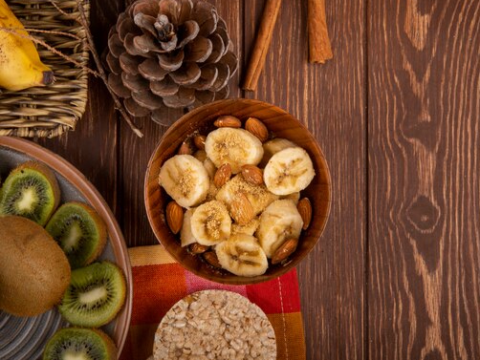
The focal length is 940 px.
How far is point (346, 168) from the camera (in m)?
0.707
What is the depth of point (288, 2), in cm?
70.5
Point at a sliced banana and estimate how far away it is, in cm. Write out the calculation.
Position in the image: (249, 191)
Edges: (220, 188), (276, 199)
Apparent size = sqrt((276 - 220)**2 + (199 - 188)**2) = 57 px
Real size ~ 4.0 cm
Distance = focal length * real size / apparent size = 940 * 4.0 / 57 = 66.0 cm
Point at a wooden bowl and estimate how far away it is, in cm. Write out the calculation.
Position in the image: (206, 126)
Edges: (146, 201), (326, 166)
Apparent size = sqrt((326 - 146)**2 + (201 - 166)**2) = 183 px
Real size ~ 12.6 cm
Distance = focal length * real size / apparent size = 940 * 12.6 / 183 = 64.7 cm
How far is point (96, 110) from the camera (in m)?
0.688
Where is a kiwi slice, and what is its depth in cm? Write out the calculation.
Position in the image: (77, 233)
Edges: (63, 204), (93, 261)
Apparent size = sqrt((93 - 63)**2 + (261 - 204)**2) = 64 px
Real size ~ 4.4 cm
Distance = focal length * real size / apparent size = 940 * 4.4 / 64 = 64.6 cm
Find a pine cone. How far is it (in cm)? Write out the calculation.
Position in the image: (169, 55)
Edges: (120, 96), (217, 14)
Apparent size = sqrt((217 - 120)**2 + (96 - 14)**2) = 127 px
Real size ~ 8.7 cm
Distance = focal length * real size / apparent size = 940 * 8.7 / 127 = 64.4 cm
